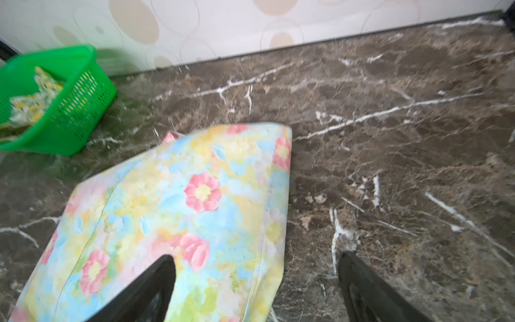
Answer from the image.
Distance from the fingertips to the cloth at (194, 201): 152 mm.
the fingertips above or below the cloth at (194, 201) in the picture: Below.
